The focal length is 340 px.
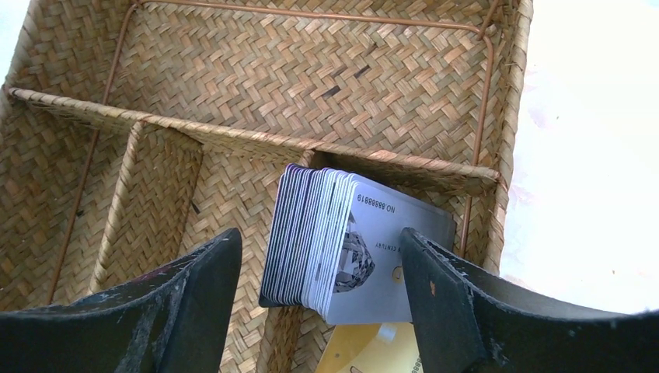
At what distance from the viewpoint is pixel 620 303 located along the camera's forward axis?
0.558ft

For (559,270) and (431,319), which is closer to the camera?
(431,319)

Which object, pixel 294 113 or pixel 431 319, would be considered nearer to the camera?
pixel 431 319

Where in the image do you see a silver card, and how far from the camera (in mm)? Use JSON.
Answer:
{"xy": [380, 256], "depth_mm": 140}

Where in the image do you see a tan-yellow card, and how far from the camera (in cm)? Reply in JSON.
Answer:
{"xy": [374, 353], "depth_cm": 18.2}

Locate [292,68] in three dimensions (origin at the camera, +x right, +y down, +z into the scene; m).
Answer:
(-0.024, -0.077, 0.216)

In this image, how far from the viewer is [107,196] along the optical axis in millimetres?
223

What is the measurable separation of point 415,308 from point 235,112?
0.533 feet

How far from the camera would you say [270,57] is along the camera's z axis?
220 mm

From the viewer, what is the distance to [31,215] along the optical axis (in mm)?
210

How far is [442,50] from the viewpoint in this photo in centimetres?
20.1

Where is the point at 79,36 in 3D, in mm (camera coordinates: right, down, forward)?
(-164, -100, 218)

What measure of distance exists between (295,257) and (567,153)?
16.1 centimetres

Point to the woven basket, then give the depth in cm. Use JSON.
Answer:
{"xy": [256, 85], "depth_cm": 21.8}

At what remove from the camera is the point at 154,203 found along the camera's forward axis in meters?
0.19

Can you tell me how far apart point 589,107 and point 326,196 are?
164mm

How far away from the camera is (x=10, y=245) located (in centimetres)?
20.1

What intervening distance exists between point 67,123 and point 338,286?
20.9 cm

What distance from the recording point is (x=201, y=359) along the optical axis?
0.10m

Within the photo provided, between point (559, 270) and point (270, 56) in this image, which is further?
point (270, 56)
